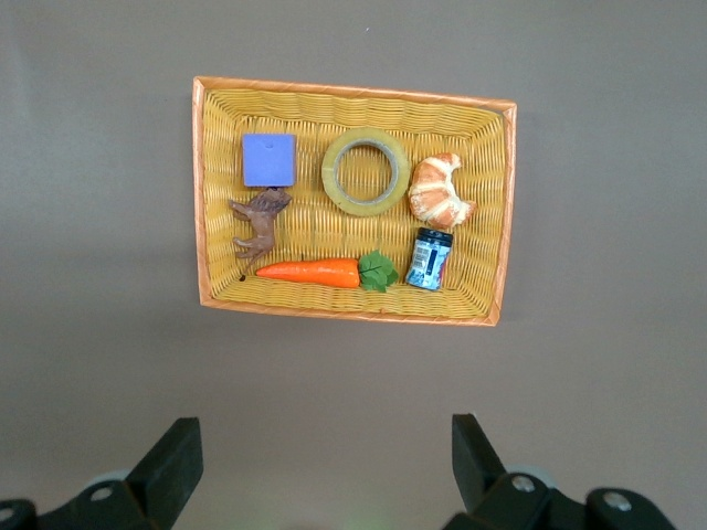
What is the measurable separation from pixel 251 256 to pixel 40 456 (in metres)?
0.441

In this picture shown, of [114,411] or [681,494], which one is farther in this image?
[681,494]

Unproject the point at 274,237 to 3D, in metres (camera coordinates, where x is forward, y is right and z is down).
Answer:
(0.584, -0.111, -0.040)

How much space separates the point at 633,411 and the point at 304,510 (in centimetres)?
52.7

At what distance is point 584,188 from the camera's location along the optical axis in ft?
1.957

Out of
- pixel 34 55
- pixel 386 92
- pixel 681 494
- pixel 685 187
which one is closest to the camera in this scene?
pixel 386 92

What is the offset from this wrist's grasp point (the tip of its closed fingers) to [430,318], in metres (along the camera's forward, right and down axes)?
(0.398, 0.108, 0.008)

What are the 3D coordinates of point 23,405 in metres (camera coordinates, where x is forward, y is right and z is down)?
(0.616, -0.483, 0.202)

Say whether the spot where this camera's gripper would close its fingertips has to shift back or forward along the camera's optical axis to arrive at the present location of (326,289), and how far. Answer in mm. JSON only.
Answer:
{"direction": "forward", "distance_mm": 424}

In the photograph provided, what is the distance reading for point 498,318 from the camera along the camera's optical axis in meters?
0.568

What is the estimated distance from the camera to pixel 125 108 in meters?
0.566

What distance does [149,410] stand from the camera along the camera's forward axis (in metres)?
0.624

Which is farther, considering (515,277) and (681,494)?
(681,494)

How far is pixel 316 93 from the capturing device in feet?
1.675

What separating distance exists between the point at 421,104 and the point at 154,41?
0.359 m

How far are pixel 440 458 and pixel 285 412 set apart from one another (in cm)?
24.5

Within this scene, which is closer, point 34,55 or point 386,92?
point 386,92

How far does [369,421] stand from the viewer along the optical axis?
635 millimetres

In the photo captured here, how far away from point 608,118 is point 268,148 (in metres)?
0.461

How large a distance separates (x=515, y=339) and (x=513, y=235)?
15.3cm

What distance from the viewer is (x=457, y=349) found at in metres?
0.626

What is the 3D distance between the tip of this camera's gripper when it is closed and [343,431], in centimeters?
50.8

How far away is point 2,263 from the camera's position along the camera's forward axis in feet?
1.934

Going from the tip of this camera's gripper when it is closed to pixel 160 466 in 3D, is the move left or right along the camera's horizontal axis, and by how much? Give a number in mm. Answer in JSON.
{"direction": "left", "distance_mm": 44}

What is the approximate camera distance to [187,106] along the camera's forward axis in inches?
22.37

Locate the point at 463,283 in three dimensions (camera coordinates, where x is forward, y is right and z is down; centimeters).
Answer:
(60.9, 15.3, 2.3)

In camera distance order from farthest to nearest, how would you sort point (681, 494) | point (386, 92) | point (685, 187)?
point (681, 494), point (685, 187), point (386, 92)
